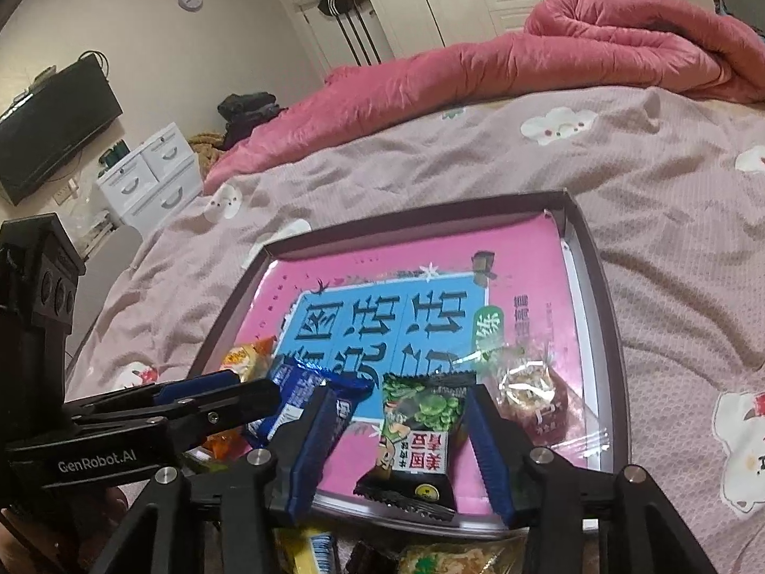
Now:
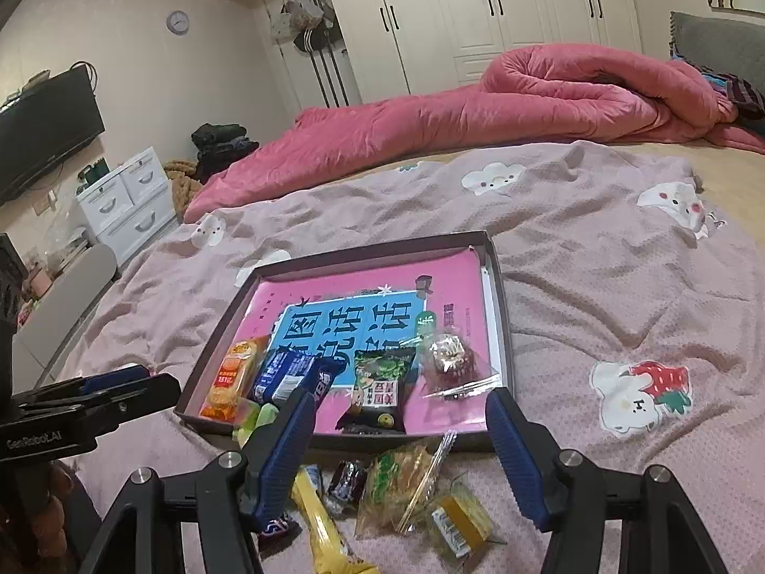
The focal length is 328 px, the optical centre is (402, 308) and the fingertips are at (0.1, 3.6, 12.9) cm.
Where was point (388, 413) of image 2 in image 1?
[431, 484]
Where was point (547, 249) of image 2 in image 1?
[650, 220]
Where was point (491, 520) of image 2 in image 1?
out of view
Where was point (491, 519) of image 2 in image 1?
out of view
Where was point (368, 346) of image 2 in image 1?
[406, 359]
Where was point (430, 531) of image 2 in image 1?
out of view
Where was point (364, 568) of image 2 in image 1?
out of view
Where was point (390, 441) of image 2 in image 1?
[433, 537]
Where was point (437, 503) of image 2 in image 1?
out of view
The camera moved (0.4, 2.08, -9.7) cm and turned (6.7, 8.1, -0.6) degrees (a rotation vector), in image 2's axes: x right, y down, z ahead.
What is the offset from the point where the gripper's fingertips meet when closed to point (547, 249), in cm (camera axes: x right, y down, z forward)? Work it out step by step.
In image 1: (650, 220)
Lens distortion: too large to triangulate
Depth: about 30.2 cm
Right of the camera: about 14.5 cm
Down from the camera: about -5.9 cm
From the fingertips = (right, down, depth) - fingertips = (14.5, -5.9, 30.2) - (0.1, 3.6, 12.9) = (14.4, -9.5, 17.3) cm
Between the fingers? no
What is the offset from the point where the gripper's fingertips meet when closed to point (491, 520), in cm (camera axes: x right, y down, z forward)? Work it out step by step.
In image 1: out of view, so can't triangulate
Depth: about 15.0 cm
Right of the camera: about 5.0 cm
Down from the camera: about 11.8 cm
From the fingertips = (right, down, depth) - fingertips = (5.0, 11.8, 15.0) - (0.1, 3.6, 12.9) = (4.9, 8.2, 2.1) cm
Between the fingers? no
